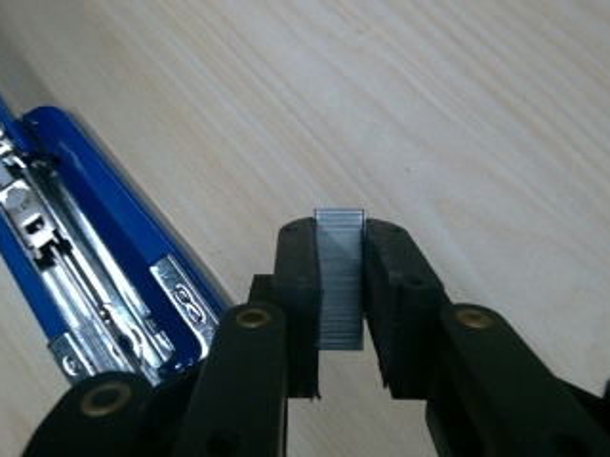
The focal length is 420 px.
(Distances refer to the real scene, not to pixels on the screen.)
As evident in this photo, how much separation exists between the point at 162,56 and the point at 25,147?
0.231 feet

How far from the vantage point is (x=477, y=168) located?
0.548 ft

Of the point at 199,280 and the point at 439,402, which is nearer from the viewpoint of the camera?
the point at 439,402

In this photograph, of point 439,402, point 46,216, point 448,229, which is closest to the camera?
point 439,402

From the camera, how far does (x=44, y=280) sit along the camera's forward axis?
0.462ft

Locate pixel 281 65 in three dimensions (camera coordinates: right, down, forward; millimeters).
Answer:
(-10, -70, 178)

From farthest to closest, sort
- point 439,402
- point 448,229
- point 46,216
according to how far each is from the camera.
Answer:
point 448,229 → point 46,216 → point 439,402

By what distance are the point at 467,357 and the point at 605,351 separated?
13.0 cm

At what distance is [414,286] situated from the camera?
72mm

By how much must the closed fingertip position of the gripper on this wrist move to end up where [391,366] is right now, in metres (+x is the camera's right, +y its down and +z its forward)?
(0.007, 0.019, -0.036)

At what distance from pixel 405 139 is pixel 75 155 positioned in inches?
5.21

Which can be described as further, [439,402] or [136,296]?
[136,296]

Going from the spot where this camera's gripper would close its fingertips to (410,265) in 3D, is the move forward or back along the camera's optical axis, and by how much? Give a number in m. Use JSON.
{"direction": "back", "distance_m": 0.033}

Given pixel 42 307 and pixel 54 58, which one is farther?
pixel 54 58

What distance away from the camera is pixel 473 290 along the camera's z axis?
15.8 cm

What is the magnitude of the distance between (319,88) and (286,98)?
14mm

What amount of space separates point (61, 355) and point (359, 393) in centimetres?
10.6

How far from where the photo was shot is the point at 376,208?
0.165 meters

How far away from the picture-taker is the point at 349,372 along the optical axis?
0.505 ft

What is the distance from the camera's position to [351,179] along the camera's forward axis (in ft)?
0.550

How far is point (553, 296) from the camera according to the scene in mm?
157

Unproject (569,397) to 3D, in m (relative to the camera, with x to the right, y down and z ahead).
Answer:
(0.034, 0.022, 0.053)

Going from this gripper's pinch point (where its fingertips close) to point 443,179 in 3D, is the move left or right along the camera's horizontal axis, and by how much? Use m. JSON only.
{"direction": "right", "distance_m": 0.047}

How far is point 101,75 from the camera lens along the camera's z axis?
0.590ft

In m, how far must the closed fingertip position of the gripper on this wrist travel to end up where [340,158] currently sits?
0.067

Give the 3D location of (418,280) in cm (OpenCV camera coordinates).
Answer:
(2.0, 0.9, 7.4)

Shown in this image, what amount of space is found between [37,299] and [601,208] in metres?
0.217
